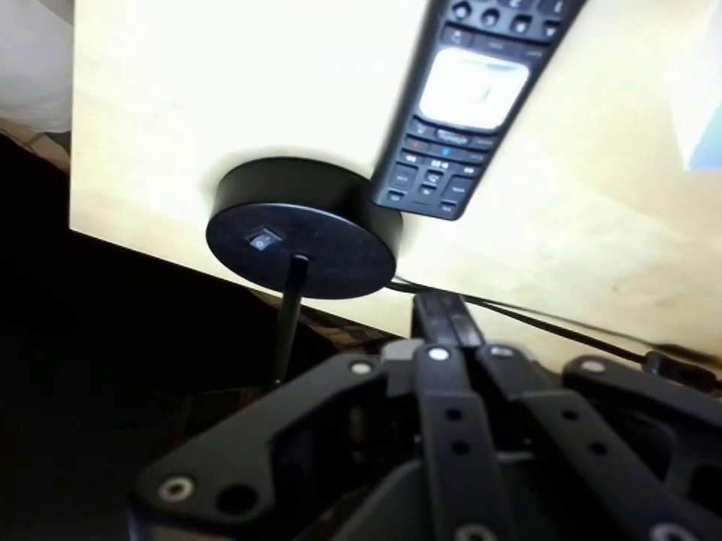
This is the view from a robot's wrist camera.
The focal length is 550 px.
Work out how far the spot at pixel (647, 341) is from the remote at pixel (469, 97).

32.2 centimetres

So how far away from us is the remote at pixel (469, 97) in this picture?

21.2 centimetres

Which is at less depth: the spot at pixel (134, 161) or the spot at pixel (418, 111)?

the spot at pixel (418, 111)

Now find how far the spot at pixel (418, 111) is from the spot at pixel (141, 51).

12.9 centimetres

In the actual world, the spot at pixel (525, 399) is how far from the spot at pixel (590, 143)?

19.4 centimetres

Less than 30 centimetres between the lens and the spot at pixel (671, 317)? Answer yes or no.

no

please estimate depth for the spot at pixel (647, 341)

44.6 centimetres

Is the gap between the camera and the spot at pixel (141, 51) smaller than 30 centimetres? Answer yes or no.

yes

